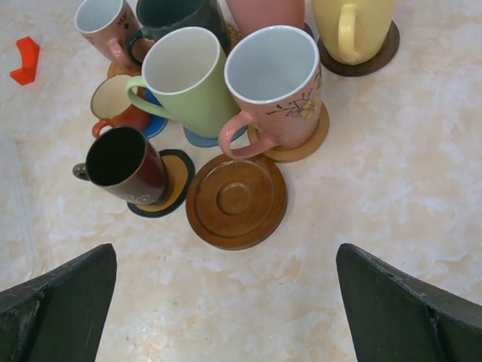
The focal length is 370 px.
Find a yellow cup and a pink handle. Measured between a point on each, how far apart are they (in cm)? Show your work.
Yellow cup: at (353, 13), depth ≈ 32.0 cm
Pink handle: at (120, 55), depth ≈ 43.6 cm
Difference across the image ≈ 23.7 cm
Depth difference = 43.6 - 32.0 = 11.6 cm
Distance = sqrt(difference across the image^2 + depth difference^2) = sqrt(23.7^2 + 11.6^2) = 26.4 cm
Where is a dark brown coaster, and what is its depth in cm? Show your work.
Position in the image: (237, 194)
Edge pixels: (186, 201), (286, 203)
Span in the image = sqrt((286 - 186)^2 + (203 - 201)^2) = 100 px
Actual span ≈ 10.9 cm
Depth = focal length * actual span / span in the image = 370 * 10.9 / 100 = 40.3 cm
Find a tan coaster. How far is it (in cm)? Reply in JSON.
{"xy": [282, 155], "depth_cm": 39.5}
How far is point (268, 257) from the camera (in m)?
0.367
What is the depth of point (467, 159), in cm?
34.4
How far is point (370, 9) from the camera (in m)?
0.328
